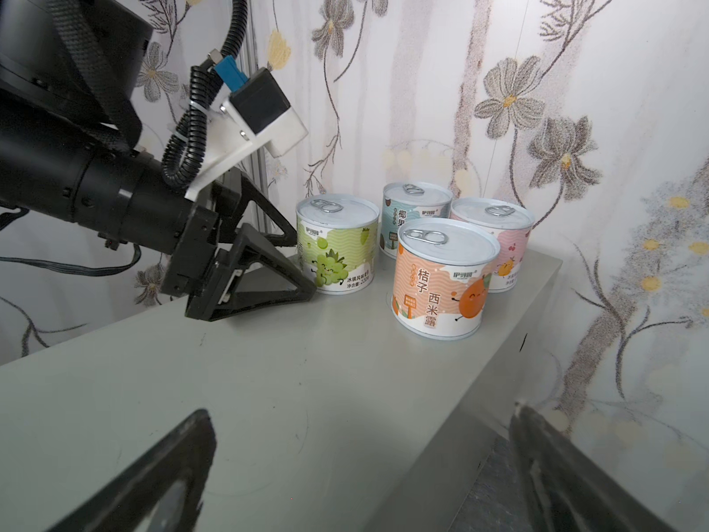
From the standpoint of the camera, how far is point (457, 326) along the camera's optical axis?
22.0 cm

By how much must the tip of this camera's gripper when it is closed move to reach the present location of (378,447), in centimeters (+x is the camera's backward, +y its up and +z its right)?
(-6.1, -4.0, 1.1)

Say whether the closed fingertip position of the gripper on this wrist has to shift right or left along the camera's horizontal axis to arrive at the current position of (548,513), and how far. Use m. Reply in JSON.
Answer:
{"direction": "right", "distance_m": 0.049}

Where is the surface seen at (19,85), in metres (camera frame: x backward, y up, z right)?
(-0.155, 0.087, -0.172)

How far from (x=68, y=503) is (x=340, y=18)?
670 millimetres

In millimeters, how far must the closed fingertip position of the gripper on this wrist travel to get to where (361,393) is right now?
91

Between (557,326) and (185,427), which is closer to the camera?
(185,427)

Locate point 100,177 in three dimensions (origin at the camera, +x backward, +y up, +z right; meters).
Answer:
(-0.182, 0.050, -0.151)

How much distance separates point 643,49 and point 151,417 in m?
0.545

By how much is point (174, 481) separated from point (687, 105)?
514mm

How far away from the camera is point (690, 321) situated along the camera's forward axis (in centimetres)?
36.5

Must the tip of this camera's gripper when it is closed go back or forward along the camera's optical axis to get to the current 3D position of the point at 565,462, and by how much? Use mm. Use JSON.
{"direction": "back", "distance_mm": 26}

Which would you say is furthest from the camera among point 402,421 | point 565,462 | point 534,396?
point 534,396

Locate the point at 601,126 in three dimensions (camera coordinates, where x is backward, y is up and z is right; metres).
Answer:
(-0.360, 0.163, 0.308)

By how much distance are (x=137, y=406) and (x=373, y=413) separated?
0.132 m

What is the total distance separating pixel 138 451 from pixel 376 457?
0.384ft

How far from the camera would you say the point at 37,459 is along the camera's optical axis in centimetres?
14.8

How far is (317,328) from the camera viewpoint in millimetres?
231

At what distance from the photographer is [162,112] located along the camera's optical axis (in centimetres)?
64.0

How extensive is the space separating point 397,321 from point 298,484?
12.8 cm

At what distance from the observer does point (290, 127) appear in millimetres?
203

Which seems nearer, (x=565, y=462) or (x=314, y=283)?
(x=565, y=462)

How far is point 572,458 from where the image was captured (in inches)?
2.78

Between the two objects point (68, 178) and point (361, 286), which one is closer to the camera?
point (68, 178)

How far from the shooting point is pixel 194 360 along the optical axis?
200mm

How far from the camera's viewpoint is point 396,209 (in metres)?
0.303

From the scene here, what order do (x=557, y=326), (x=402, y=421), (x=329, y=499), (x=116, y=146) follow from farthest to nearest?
(x=557, y=326) → (x=116, y=146) → (x=402, y=421) → (x=329, y=499)
